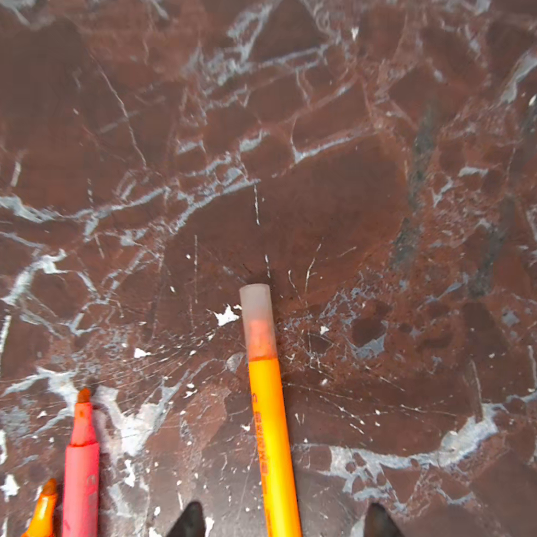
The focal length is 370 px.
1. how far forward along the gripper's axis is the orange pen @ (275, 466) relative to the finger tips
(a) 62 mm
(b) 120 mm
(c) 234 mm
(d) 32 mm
a
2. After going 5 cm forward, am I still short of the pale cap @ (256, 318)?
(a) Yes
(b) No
a
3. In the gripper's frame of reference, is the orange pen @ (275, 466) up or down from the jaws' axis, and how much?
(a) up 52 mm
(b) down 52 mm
b
